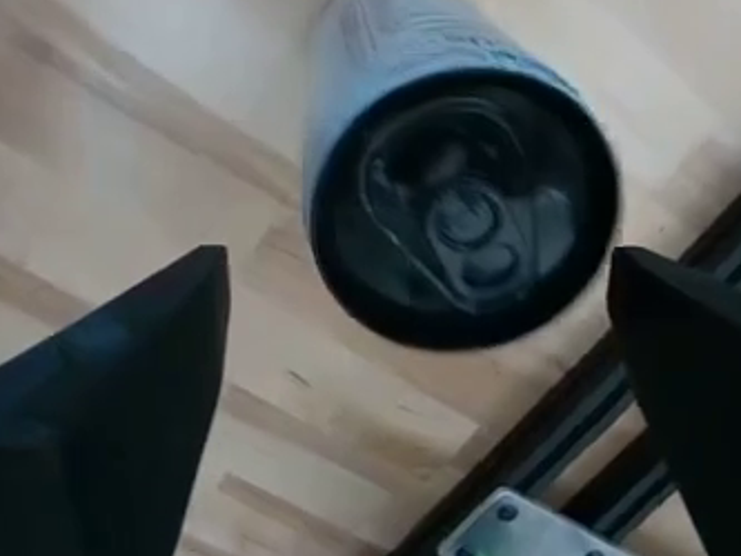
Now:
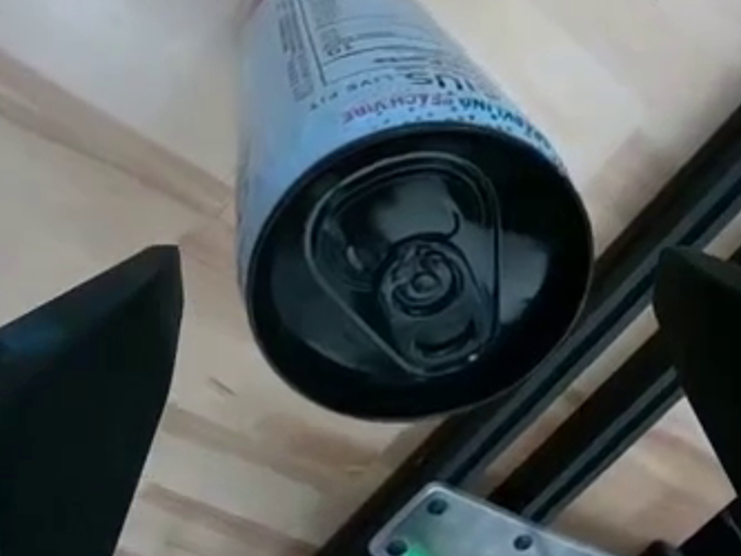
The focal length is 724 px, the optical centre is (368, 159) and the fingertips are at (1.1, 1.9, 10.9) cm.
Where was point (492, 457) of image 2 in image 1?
[564, 464]
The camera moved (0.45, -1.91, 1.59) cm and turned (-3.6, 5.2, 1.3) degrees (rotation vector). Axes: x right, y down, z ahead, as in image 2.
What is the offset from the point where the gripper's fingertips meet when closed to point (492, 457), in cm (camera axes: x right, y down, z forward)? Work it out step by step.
Same point in image 1: (564, 464)
Lens distortion: small
Corrected for the turn = (564, 464) rotated by (3.6, -5.2, -1.3) degrees = (497, 403)
Parallax in y = 403 - 457 = -54 px
Pixels from centre = 403 - 159 = 244 px
Depth = (focal length * move down - pixels from centre * move ahead) / parallax = (724 * (-1.91) - 244 * 1.59) / (-54) = (-1382.84 - 387.96) / (-54) = -1770.8 / (-54) = 32.8 cm
Right of the camera = (x - centre x) * depth / focal length = (492 - 368) * 32.8 / 724 = 5.6 cm
Down from the camera = (y - centre y) * depth / focal length = (457 - 159) * 32.8 / 724 = 13.5 cm
From the fingertips = (right, down, depth) - fingertips = (5.6, 13.5, 32.8) - (1.1, 1.9, 10.9) = (4.5, 11.6, 21.9) cm
Between the fingers? no
